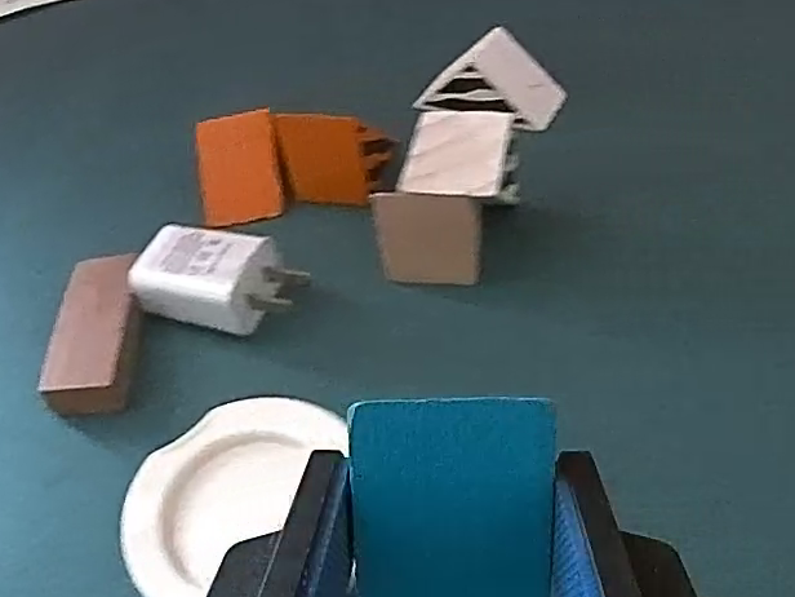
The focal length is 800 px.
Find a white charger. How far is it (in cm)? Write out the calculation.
Location: (212, 279)
Edge pixels: (204, 328), (228, 231)
Span in the image = sqrt((228 - 204)**2 + (328 - 231)**2) = 100 px
Physical span ~ 3.2 cm
Distance from the camera = focal length * physical span / span in the image = 800 * 3.2 / 100 = 25.6 cm
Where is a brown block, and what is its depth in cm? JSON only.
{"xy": [90, 335], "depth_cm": 23.4}
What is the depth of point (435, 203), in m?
0.231
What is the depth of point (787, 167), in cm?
28.3
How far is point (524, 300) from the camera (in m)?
0.248
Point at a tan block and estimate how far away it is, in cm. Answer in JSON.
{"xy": [427, 237], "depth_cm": 24.2}
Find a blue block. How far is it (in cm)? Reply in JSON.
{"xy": [451, 507], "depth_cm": 10.7}
